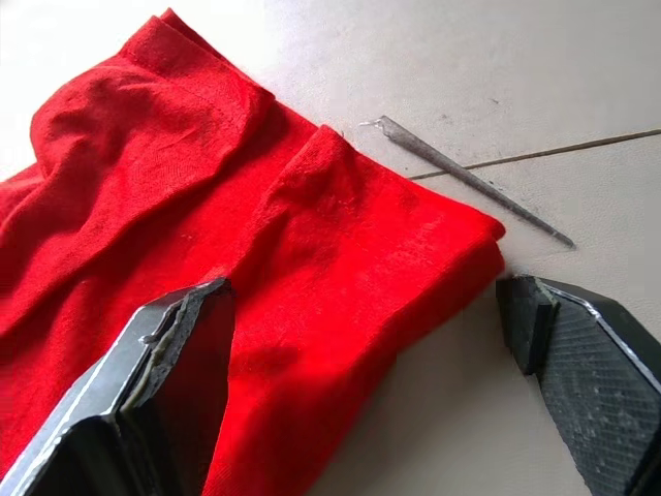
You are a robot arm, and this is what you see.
Find out if point (617,271) is farther than 4 centimeters from the camera

Yes.

Which one is deeper in the image, point (516,63) or point (429,222)? Reply in plain English.

Point (516,63) is further.

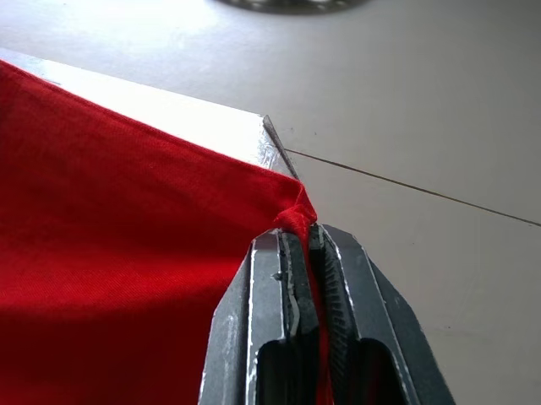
Find out if point (254,61) is farther than 15 centimeters from the camera

Yes.

Which one is deeper in the image, point (381,211) or point (158,186)? Reply in plain English.

Point (381,211) is further.

